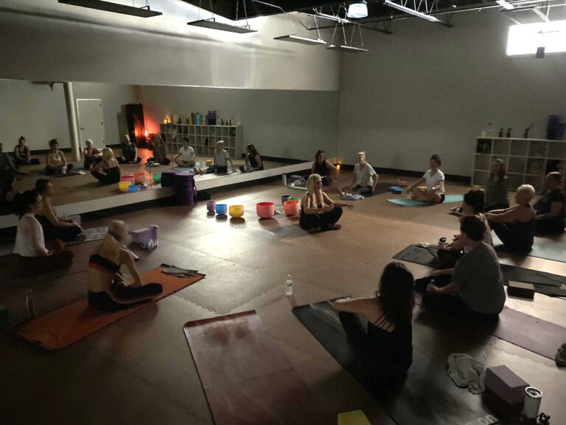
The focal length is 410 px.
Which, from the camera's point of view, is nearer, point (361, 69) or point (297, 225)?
point (297, 225)

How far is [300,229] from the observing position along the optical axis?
22.0ft

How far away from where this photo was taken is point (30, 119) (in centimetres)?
730

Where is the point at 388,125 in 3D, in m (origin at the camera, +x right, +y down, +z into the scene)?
(2.93, -2.42, 11.50)

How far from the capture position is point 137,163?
8.78 metres

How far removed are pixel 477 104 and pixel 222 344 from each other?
9.11 meters

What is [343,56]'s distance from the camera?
11922 millimetres

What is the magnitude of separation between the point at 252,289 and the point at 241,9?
6.56 m

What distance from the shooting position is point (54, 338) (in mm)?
3594

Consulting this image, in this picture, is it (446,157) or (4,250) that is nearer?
(4,250)

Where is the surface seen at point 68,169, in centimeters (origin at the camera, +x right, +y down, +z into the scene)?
(-425, -85, 814)

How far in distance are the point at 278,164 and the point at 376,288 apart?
749 cm

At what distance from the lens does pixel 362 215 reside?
24.7 ft

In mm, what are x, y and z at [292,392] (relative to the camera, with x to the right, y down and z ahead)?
(70, 1267, 2908)

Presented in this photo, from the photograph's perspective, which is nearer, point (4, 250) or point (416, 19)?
point (4, 250)

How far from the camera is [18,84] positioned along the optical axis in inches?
262

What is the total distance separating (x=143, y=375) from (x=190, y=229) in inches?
150

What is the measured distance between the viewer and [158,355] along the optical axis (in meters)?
3.39

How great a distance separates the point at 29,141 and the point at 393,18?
8.29m

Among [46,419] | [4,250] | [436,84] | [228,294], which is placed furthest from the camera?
[436,84]

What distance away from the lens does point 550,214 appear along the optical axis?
20.5ft

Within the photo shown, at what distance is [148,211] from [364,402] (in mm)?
6112

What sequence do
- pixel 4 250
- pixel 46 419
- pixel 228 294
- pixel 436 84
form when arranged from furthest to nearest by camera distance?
pixel 436 84 → pixel 4 250 → pixel 228 294 → pixel 46 419
